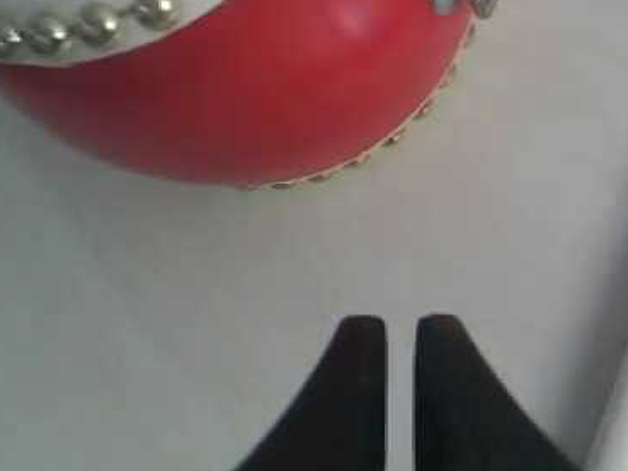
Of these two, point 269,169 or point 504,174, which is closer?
point 269,169

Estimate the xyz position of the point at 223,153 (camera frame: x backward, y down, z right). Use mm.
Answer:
(-198, -19, -21)

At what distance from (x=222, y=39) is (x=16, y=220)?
16.4 cm

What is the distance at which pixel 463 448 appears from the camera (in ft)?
0.280

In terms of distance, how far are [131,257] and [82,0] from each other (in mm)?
125

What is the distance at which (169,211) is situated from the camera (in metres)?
0.277

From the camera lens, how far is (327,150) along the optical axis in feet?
0.688

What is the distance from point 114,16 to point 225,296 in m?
0.113

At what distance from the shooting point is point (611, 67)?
8.89 inches

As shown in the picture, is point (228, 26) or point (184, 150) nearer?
point (228, 26)

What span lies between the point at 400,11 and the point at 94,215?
0.488 feet

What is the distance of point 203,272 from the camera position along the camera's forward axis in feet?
0.868

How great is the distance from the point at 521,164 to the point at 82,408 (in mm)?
150

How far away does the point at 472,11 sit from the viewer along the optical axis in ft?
0.684

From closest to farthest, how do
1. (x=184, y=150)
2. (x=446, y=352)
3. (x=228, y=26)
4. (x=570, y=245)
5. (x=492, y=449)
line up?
(x=492, y=449) → (x=446, y=352) → (x=228, y=26) → (x=184, y=150) → (x=570, y=245)

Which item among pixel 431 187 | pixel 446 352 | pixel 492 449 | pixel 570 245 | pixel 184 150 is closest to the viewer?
pixel 492 449

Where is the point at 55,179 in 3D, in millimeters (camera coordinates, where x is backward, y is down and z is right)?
(-302, -20, -89)

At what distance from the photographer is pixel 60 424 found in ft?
0.890

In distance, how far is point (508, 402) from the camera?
92mm

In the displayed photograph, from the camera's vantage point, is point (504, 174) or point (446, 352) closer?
point (446, 352)

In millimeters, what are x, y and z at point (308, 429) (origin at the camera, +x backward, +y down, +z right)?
(-87, 19, 0)

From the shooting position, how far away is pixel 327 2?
0.169 metres
